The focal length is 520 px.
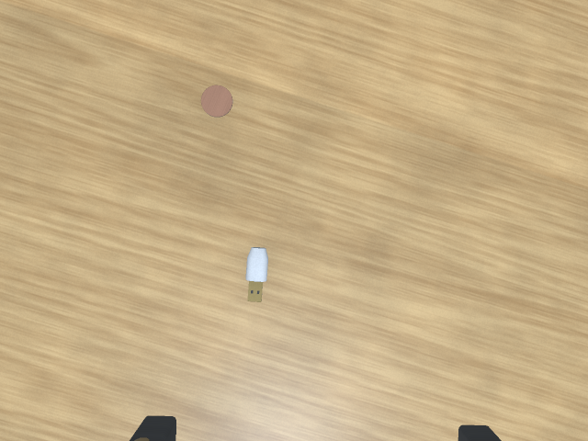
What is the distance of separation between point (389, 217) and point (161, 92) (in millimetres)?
152

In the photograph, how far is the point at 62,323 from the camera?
1.001 feet

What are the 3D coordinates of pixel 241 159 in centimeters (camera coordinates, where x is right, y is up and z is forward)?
(-3.1, 3.6, 30.6)

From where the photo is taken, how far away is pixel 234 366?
0.31m

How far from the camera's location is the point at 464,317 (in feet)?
1.03

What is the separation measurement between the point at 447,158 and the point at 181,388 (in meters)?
0.21

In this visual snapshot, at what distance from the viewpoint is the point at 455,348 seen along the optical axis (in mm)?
313

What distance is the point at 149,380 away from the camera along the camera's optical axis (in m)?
0.31

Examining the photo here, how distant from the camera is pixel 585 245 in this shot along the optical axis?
31.4 cm

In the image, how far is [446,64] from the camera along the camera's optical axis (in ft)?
1.01

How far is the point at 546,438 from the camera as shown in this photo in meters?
0.32

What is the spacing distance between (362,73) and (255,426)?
0.22m

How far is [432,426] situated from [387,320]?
0.231 feet

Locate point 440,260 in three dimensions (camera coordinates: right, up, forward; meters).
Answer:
(0.087, -0.024, 0.312)
